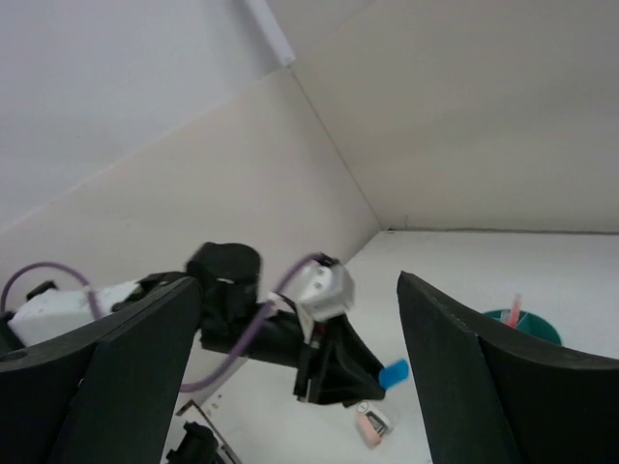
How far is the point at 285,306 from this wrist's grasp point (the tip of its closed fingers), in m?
0.266

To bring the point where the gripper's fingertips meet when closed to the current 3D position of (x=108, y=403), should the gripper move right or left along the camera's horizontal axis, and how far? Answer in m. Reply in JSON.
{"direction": "left", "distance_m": 0.039}

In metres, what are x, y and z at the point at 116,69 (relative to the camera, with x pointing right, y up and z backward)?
(-0.432, 0.367, -0.839)

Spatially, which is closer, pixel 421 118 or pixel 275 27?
pixel 421 118

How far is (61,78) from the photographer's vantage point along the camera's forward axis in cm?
78.6

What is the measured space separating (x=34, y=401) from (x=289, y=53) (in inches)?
43.79

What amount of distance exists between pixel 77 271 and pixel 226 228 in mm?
337

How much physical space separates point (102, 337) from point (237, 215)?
906 mm

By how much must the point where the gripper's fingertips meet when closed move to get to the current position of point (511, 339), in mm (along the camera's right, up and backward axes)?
(48, -3, 68)

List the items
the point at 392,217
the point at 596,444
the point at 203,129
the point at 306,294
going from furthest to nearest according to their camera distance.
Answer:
the point at 392,217
the point at 203,129
the point at 306,294
the point at 596,444

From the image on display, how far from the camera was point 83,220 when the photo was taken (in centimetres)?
80.3

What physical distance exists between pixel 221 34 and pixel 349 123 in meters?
0.397

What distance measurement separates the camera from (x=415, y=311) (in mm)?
124

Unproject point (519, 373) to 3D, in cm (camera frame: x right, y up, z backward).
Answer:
(3.4, -2.3, -6.1)

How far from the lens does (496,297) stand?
2.278 feet

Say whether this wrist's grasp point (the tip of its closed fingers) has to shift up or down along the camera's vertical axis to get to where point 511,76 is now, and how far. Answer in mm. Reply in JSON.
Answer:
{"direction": "up", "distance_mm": 296}

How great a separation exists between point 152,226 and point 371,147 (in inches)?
23.26

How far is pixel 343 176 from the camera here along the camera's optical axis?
3.771ft

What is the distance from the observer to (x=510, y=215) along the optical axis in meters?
0.841

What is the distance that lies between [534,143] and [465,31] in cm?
24.1

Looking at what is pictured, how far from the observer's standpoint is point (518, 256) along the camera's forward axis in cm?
75.7

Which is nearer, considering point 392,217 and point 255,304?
point 255,304

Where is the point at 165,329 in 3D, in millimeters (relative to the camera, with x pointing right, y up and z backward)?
(-44, -28, -114)

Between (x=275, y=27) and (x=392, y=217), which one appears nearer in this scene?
(x=275, y=27)

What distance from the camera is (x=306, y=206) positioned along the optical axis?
1082mm

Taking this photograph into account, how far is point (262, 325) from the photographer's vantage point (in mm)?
385

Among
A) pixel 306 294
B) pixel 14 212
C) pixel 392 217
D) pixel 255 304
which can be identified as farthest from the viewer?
pixel 392 217
